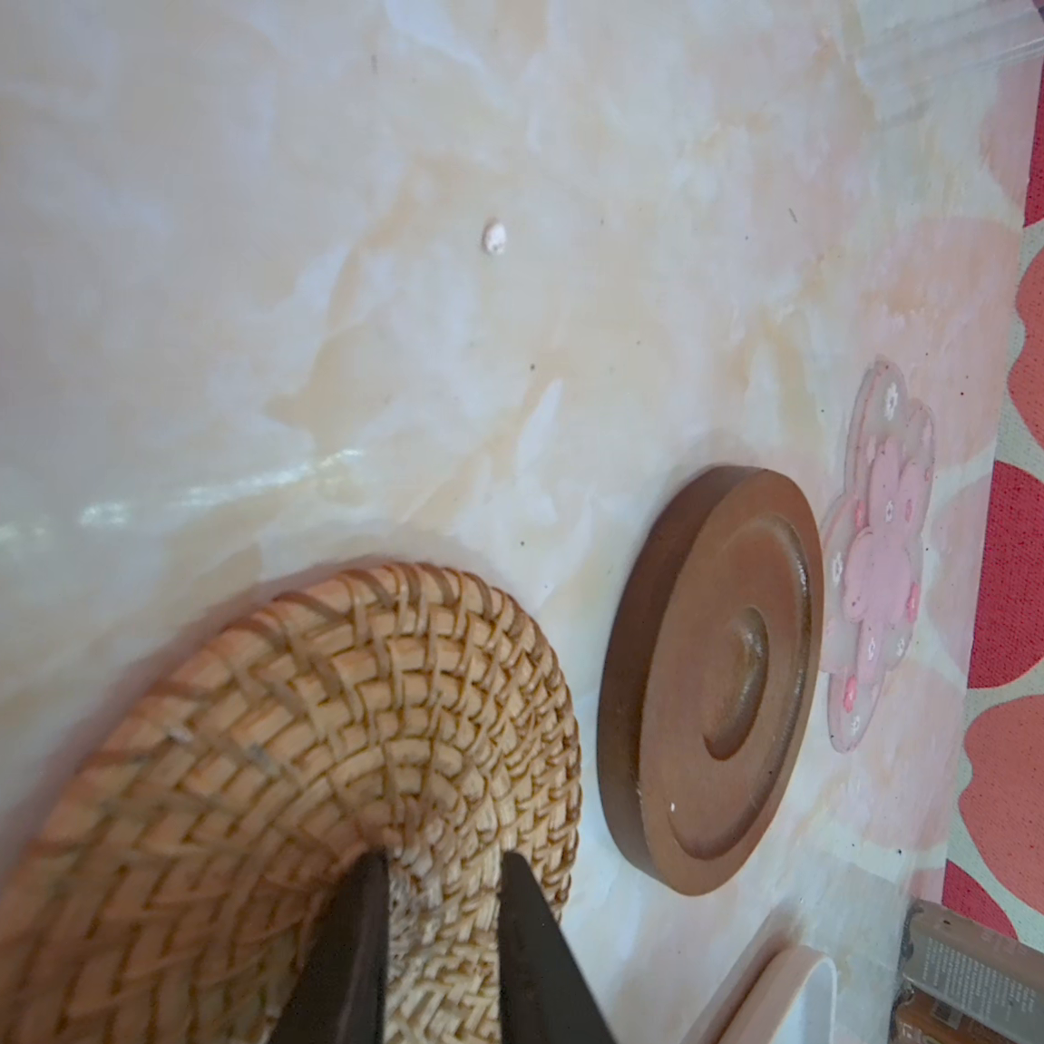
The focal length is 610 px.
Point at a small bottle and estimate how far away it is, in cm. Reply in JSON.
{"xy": [977, 969], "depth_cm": 38.1}
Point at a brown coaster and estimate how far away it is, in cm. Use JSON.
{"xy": [711, 655], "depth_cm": 16.1}
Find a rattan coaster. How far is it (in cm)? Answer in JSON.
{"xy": [366, 719], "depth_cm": 9.0}
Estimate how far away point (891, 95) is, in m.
0.218
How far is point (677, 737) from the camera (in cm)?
14.9
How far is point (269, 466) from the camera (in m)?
0.083
